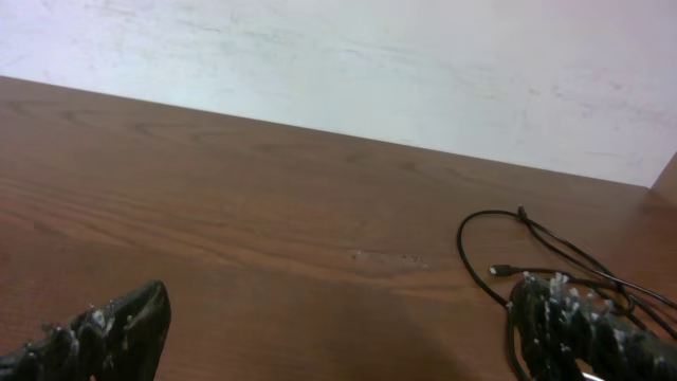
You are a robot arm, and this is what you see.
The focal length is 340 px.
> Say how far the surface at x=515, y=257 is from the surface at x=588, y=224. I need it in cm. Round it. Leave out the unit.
18
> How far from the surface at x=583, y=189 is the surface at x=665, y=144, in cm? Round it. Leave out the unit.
16
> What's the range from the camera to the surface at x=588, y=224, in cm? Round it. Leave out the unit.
48
